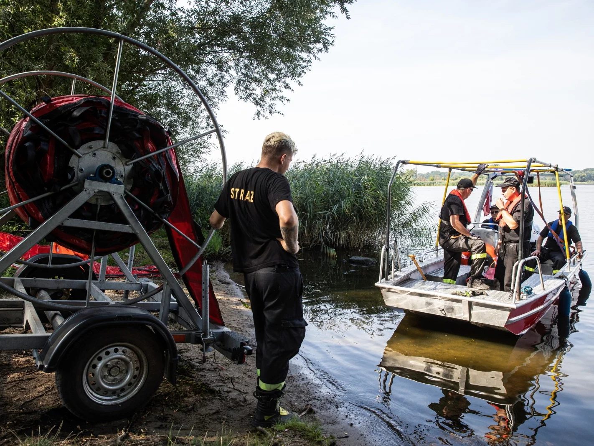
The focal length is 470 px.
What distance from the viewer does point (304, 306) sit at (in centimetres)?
895

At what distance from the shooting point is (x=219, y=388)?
4332 millimetres

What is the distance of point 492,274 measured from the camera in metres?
9.55

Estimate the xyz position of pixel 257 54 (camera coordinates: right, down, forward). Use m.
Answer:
(-1.11, -4.80, 13.33)

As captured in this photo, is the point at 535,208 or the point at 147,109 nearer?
the point at 535,208

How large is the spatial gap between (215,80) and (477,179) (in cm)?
869

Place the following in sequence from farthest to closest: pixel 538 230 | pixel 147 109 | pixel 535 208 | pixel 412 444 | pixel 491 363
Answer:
pixel 147 109
pixel 538 230
pixel 535 208
pixel 491 363
pixel 412 444

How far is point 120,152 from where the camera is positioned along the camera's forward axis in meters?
3.61

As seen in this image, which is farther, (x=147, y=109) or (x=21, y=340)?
(x=147, y=109)

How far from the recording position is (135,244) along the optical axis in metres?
4.05

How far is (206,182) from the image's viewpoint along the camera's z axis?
15867mm

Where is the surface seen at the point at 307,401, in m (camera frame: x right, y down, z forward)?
(0.11, 1.76, 4.63)

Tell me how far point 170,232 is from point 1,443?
6.41 feet

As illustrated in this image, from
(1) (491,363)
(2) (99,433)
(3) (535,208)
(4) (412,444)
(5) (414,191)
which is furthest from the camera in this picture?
(5) (414,191)

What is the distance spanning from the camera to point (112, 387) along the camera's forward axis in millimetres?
3385

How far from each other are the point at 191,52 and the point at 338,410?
9778 mm

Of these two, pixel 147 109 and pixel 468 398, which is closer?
pixel 468 398

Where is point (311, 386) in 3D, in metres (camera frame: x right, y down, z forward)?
(0.16, 1.77, 5.07)

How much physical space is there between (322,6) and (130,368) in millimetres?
12040

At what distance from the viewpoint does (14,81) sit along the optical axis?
8.36 metres

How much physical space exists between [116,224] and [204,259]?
2.99 ft

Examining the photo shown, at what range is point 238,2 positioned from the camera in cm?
1259

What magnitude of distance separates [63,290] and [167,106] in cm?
908
